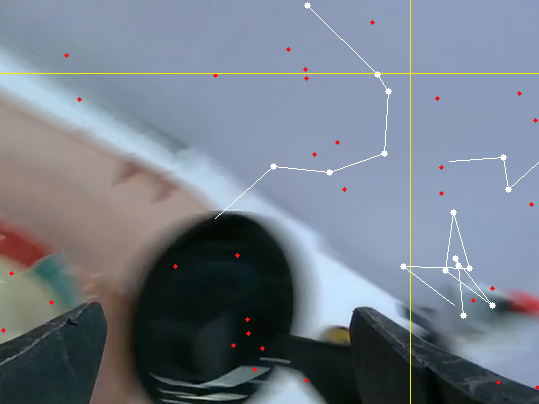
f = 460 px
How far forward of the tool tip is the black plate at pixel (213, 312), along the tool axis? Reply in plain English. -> The fingertips would come level with the black plate at pixel (213, 312) after a forward move of 9.8 cm.
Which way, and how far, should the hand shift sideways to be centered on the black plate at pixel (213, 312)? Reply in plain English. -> In the left-right direction, the black plate at pixel (213, 312) is displaced from the claw by 1.5 cm left.
